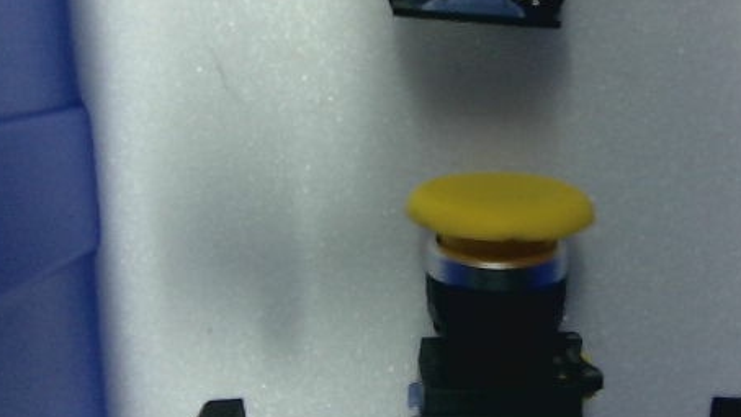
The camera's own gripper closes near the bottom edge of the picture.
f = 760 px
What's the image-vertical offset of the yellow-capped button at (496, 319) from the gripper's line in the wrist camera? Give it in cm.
up by 2.3

